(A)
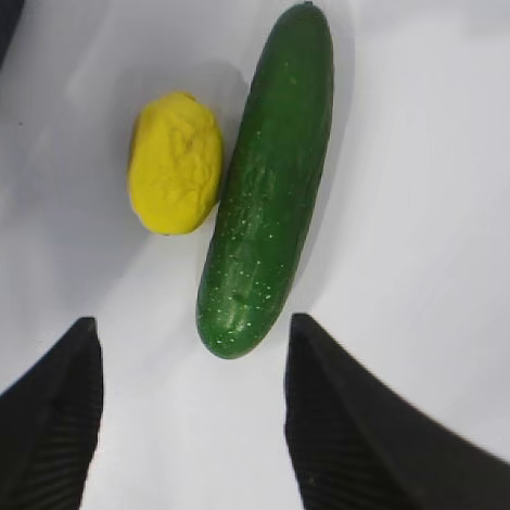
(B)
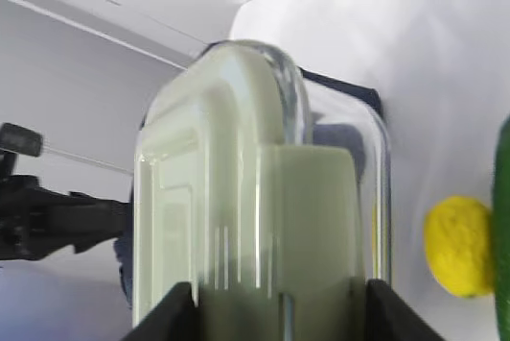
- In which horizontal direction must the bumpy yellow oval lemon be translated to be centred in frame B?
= left
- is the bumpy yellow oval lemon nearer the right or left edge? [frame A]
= left
